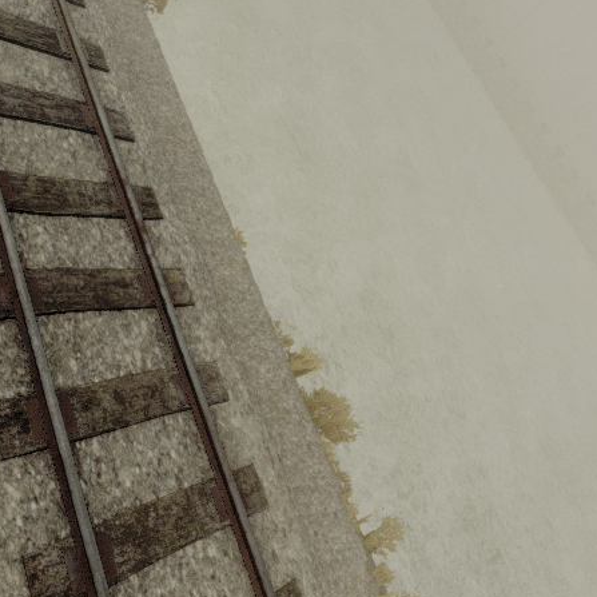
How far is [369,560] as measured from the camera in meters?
5.75

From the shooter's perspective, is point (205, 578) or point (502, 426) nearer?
point (205, 578)

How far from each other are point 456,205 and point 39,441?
17.0 meters

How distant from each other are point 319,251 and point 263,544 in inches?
278

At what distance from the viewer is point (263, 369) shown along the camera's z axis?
6238mm

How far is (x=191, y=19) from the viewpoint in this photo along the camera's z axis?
12.4 m

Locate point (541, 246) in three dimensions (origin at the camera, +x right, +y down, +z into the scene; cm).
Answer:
(1227, -248, 2223)

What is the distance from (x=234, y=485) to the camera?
15.2 ft

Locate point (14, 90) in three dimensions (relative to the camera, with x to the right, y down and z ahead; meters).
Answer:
(-3.70, -2.66, 5.86)

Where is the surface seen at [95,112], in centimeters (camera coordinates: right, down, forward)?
(-294, -263, 649)

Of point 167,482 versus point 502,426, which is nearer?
point 167,482

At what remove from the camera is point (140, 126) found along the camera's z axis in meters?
7.10

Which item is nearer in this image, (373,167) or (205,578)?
(205,578)

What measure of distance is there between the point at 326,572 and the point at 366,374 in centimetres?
450

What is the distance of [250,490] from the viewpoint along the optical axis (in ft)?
16.0

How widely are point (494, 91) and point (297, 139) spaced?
23733 mm

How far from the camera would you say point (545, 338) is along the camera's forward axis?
16234 millimetres

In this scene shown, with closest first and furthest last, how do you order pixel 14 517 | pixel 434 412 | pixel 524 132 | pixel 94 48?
pixel 14 517 → pixel 94 48 → pixel 434 412 → pixel 524 132

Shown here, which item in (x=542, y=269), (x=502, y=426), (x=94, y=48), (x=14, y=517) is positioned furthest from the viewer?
(x=542, y=269)

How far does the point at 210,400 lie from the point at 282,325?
3.10m

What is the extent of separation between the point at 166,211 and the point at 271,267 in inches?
120

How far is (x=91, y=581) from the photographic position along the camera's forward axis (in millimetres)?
3514

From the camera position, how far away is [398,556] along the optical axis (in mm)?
6953
